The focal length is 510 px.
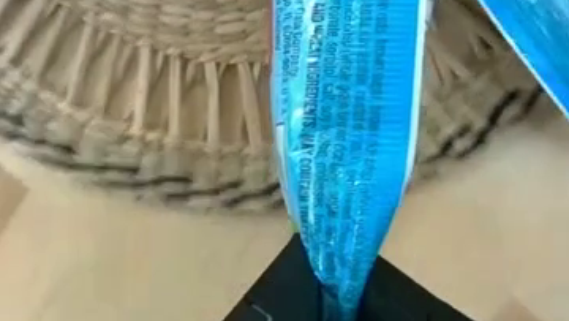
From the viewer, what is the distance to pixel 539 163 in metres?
0.204

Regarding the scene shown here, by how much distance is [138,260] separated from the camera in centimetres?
22.8

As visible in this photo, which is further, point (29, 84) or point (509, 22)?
point (29, 84)

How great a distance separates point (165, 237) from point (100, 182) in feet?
0.123

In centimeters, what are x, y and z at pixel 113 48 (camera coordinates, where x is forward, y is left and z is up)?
(21.9, 7.4, 4.8)

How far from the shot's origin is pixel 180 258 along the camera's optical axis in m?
0.225

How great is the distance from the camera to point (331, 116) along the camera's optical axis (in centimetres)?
8.2

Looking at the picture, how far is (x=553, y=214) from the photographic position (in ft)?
0.671

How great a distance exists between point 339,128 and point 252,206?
0.448 ft

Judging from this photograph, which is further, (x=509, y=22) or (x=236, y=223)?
(x=236, y=223)

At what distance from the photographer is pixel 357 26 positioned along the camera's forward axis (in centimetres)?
8.0

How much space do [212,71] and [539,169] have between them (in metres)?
0.138

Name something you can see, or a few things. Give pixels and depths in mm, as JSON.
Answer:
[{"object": "blue granola bar", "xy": [340, 52], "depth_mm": 81}, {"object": "round woven mat", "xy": [68, 84], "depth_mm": 223}]

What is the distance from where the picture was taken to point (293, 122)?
0.083 meters

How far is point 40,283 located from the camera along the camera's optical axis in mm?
235

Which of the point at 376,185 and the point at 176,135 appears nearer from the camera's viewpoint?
the point at 376,185

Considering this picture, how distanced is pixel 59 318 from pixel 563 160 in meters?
0.230

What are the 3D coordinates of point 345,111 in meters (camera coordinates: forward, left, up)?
(0.082, -0.010, 0.008)
